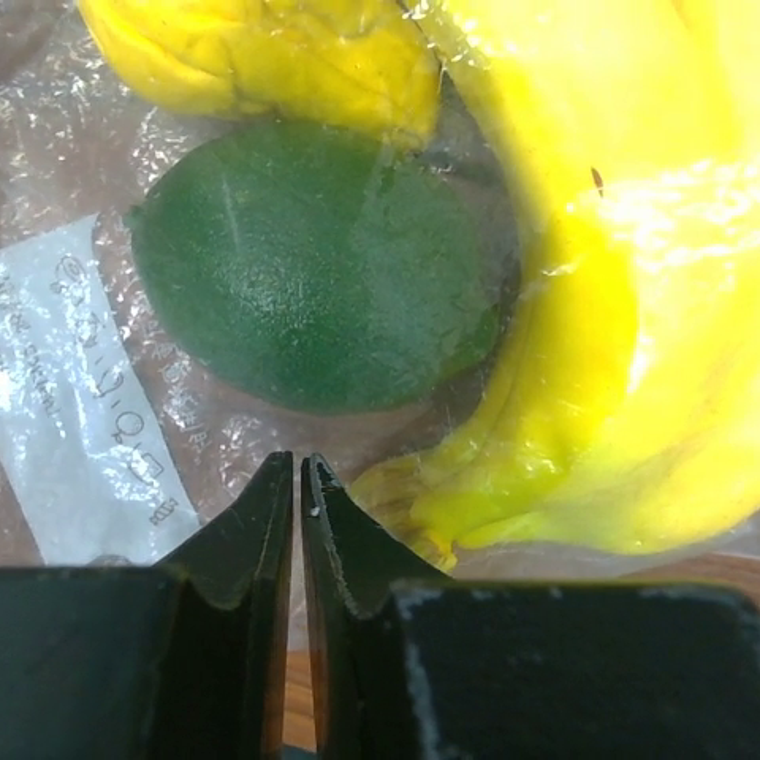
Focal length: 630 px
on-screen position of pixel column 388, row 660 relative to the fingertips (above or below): below
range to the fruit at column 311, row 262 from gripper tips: 50 mm
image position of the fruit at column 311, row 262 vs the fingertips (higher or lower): higher
